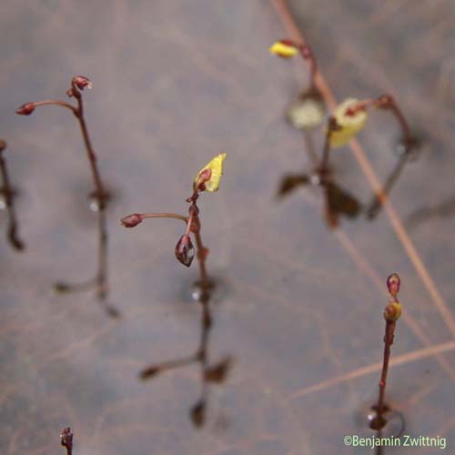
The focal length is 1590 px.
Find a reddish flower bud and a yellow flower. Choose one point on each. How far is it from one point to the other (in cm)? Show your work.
Reddish flower bud: at (185, 250), depth: about 28.4 cm
Yellow flower: at (347, 123), depth: about 31.9 cm
Offset across the image: about 4.0 cm
Depth offset = 31.9 - 28.4 = 3.5 cm
Straight-line distance = sqrt(offset across the image^2 + depth offset^2) = sqrt(4.0^2 + 3.5^2) = 5.3 cm
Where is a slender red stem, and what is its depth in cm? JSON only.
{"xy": [385, 365], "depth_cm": 28.8}
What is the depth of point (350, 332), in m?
0.31
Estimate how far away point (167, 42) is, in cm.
34.0
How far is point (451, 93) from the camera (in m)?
0.33
